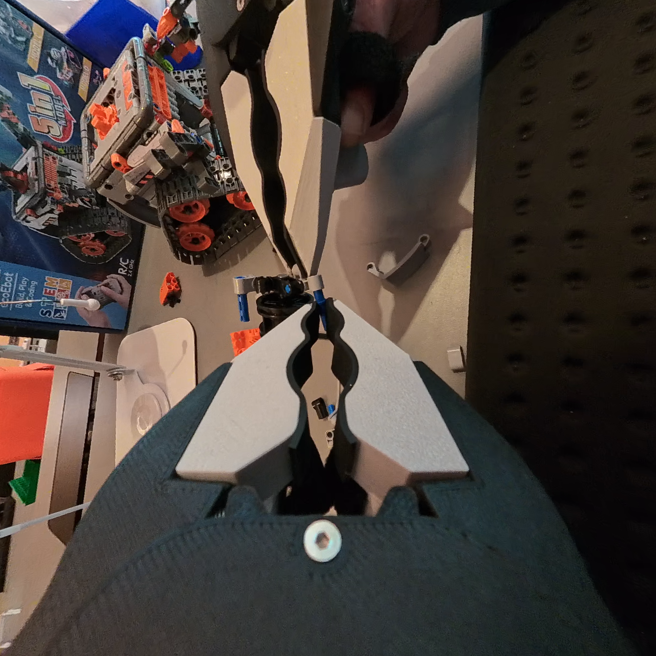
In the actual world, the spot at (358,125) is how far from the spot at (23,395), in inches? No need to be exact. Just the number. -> 74
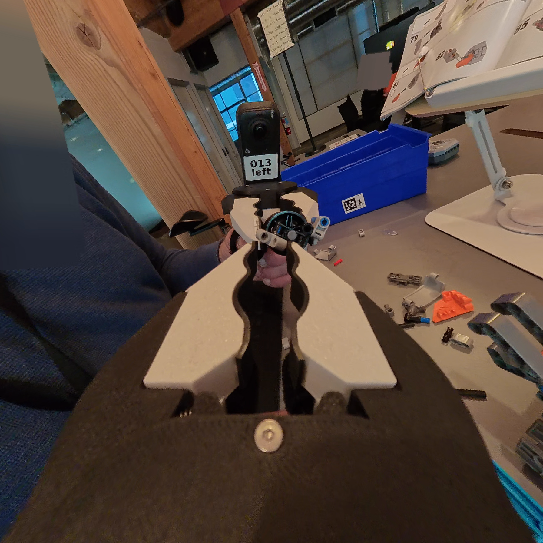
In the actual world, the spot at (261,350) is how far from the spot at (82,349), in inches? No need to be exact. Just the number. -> 7
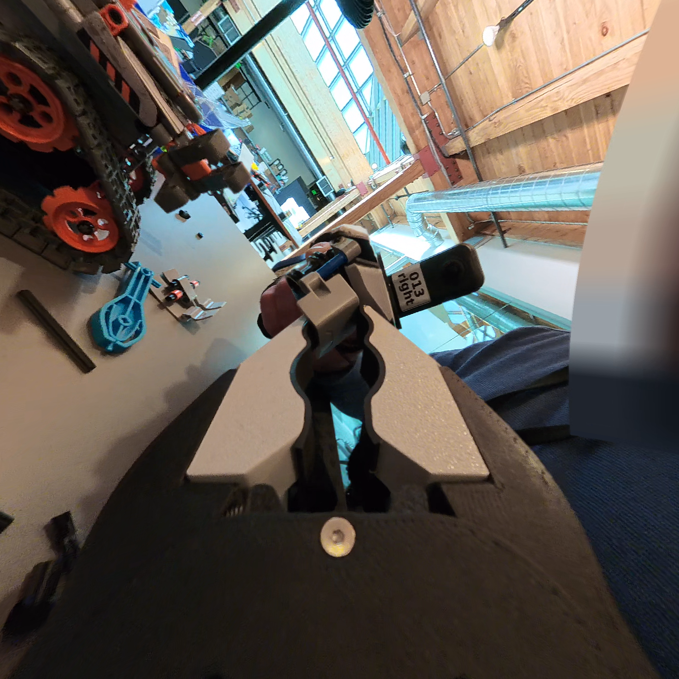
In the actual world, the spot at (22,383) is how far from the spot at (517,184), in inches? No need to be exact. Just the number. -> 109
